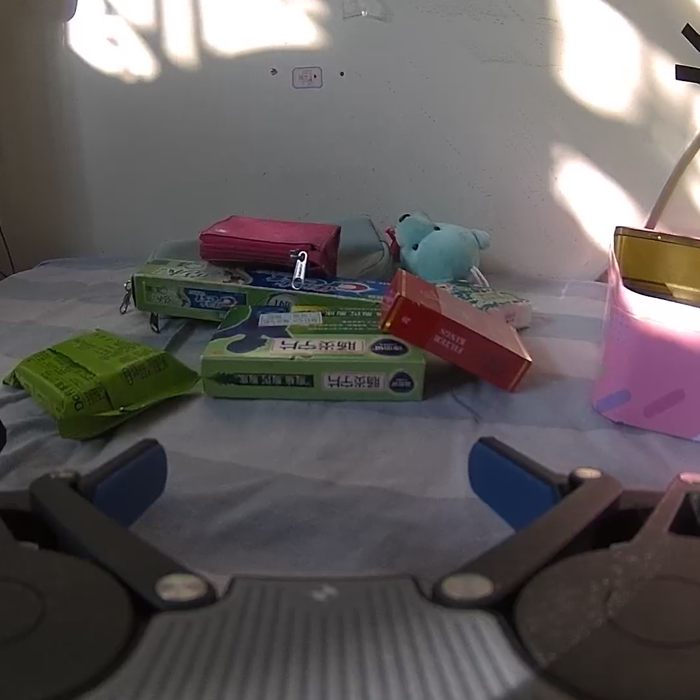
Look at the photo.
<question>If the image were mirrored left-to-right, which side would the teal plush toy be on relative to the pink pouch, right or left?
[1] left [2] right</question>
<answer>[1] left</answer>
<question>If the robot exchanged the positions of the teal plush toy and the pink pouch, would the teal plush toy appear on the left or right of the pink pouch?
[1] right [2] left</question>
<answer>[2] left</answer>
